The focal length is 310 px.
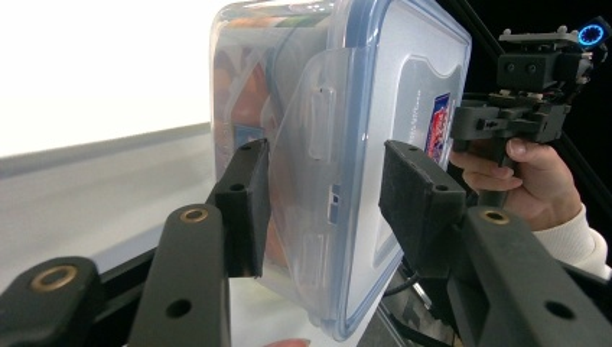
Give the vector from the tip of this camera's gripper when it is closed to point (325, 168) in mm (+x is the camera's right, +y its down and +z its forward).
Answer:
(3, 3, 18)

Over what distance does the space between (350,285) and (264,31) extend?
119 mm

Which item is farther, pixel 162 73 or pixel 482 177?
pixel 162 73

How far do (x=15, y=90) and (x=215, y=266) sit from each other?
1.258 feet

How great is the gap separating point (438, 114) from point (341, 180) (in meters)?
0.142

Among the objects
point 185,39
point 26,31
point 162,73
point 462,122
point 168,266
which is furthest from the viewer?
point 185,39

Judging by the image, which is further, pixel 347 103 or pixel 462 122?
pixel 462 122

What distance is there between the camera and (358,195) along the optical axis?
12.7cm

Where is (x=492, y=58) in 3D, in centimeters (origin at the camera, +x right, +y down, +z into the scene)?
(60.7, -37.4, 101.1)

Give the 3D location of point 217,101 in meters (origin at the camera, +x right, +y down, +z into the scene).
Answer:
(-0.046, -0.037, 0.163)

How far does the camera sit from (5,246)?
24.6 centimetres

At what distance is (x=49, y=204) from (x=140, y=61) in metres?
0.244

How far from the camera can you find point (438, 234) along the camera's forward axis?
0.275ft

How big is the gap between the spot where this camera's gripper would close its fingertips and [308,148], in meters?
0.023

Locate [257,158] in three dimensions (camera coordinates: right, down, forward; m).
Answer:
(-0.016, -0.005, 0.102)

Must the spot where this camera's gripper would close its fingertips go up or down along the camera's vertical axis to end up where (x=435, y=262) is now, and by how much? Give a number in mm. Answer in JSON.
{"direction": "down", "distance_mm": 29}

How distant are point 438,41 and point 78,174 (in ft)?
1.119

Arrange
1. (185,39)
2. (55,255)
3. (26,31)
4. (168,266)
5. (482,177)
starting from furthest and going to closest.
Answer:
(185,39) > (26,31) > (482,177) > (55,255) > (168,266)

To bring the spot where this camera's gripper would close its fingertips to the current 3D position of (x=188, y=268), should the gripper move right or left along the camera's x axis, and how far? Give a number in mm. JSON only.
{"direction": "left", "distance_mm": 28}

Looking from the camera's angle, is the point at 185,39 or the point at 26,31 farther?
the point at 185,39

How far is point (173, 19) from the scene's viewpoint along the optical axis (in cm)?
51.8

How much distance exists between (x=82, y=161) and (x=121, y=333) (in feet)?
1.053

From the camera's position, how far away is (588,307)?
51mm

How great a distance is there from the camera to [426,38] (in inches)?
7.20

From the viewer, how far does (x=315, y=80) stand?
119 mm

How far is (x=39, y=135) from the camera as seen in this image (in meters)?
0.304

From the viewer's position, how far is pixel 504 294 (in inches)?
2.17
